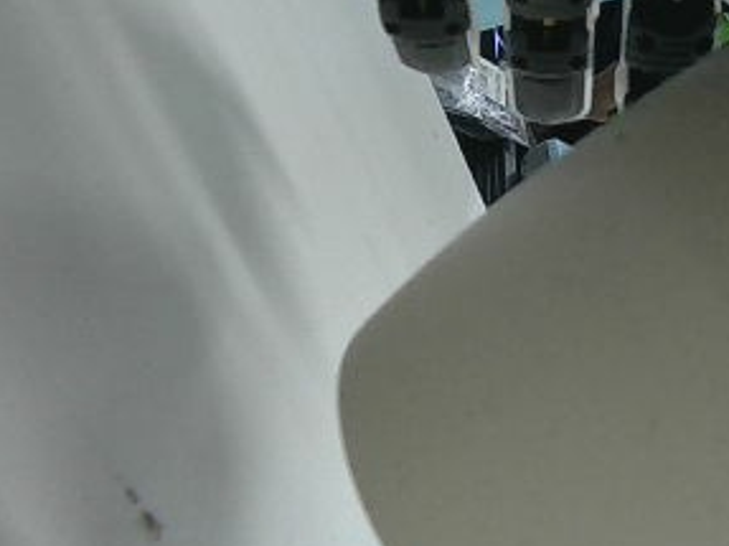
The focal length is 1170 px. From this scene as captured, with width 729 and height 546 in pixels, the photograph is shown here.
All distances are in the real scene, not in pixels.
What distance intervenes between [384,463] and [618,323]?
0.040 m

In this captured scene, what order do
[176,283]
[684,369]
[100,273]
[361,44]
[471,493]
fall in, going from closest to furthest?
1. [684,369]
2. [471,493]
3. [100,273]
4. [176,283]
5. [361,44]

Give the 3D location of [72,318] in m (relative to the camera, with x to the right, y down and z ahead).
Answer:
(-0.045, 0.007, 0.195)

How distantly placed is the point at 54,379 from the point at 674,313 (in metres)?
0.104

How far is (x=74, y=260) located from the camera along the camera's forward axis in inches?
7.90

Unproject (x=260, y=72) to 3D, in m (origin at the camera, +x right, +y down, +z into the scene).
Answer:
(-0.026, -0.051, 0.303)

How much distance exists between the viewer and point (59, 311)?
19.2 cm

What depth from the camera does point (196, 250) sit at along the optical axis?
0.240 metres

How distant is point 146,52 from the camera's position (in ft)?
0.812

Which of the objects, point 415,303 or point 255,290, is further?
point 255,290

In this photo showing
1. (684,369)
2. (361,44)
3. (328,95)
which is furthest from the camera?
(361,44)

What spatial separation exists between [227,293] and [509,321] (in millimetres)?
123

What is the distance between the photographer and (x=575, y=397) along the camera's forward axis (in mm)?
127

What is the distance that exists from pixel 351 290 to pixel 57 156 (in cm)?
12.4

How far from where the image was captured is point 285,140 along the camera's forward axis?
1.001 ft

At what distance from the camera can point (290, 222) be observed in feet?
0.959

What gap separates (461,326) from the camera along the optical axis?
0.139 meters

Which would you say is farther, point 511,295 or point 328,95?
point 328,95

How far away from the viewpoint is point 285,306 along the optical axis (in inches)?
10.76

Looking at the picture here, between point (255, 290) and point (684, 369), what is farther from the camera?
point (255, 290)

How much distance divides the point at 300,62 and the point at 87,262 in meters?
0.146

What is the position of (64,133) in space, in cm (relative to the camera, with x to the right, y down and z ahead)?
(-5.0, -2.4, 20.9)

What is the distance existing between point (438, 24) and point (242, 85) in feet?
0.401
